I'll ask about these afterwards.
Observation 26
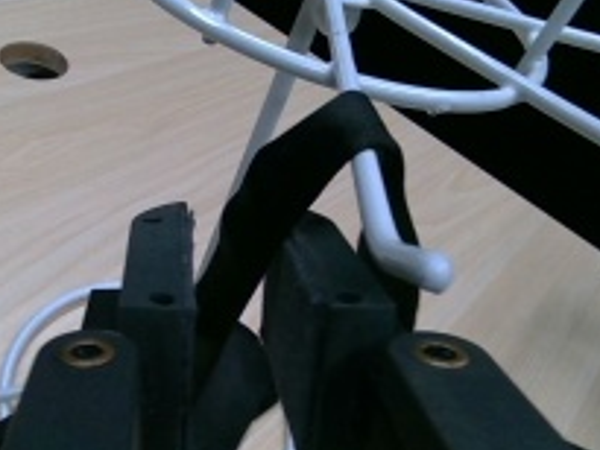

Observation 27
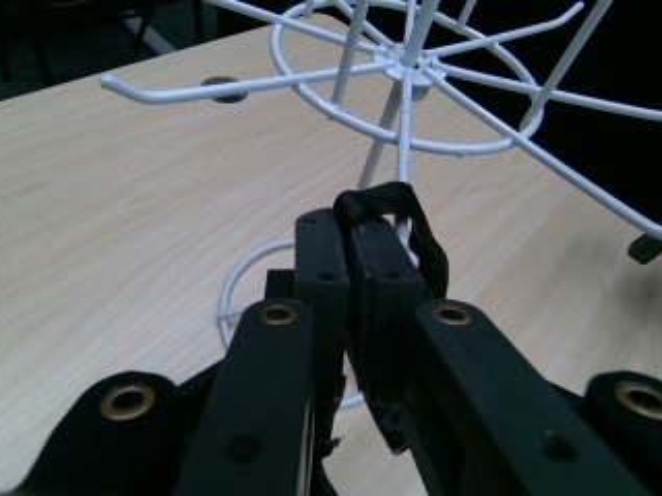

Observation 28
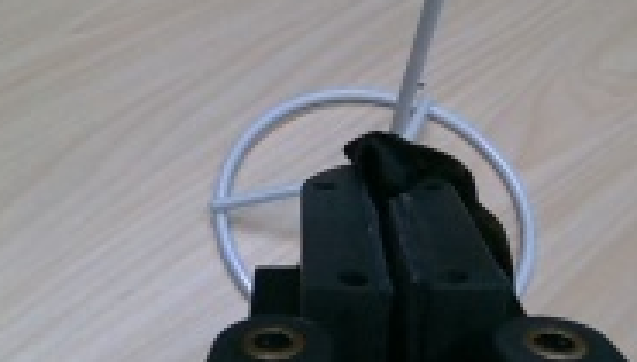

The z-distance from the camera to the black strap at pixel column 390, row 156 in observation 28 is 4.8in.
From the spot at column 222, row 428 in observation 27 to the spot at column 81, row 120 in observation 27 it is 17.0in.
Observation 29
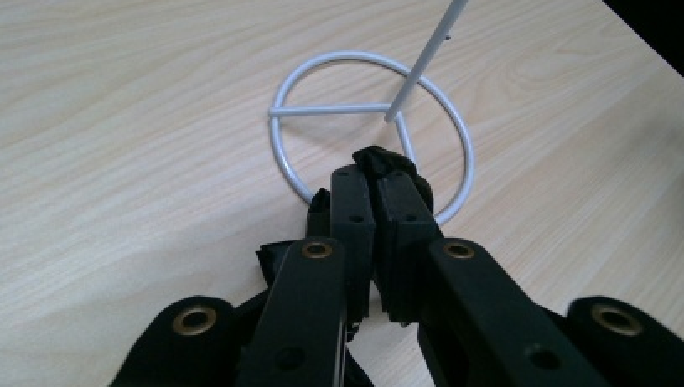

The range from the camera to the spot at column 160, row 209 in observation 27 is 14.0in.
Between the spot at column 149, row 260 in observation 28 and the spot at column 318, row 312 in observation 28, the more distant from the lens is the spot at column 149, row 260 in observation 28.
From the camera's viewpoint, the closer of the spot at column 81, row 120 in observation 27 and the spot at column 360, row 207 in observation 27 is the spot at column 360, row 207 in observation 27.
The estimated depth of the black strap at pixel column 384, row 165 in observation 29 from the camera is 4.7in.
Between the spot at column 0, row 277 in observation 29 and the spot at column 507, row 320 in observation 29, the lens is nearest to the spot at column 507, row 320 in observation 29.
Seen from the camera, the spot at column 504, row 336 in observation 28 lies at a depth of 3.0in.
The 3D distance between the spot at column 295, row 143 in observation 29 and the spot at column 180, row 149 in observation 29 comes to 2.5in.
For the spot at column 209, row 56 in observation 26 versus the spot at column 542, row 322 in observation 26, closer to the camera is the spot at column 542, row 322 in observation 26.
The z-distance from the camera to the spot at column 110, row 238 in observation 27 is 13.0in.
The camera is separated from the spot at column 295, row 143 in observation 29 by 8.6in.
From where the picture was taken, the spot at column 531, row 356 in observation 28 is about 2.9in away.
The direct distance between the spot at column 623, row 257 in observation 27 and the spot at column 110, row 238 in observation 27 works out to 18.6in.
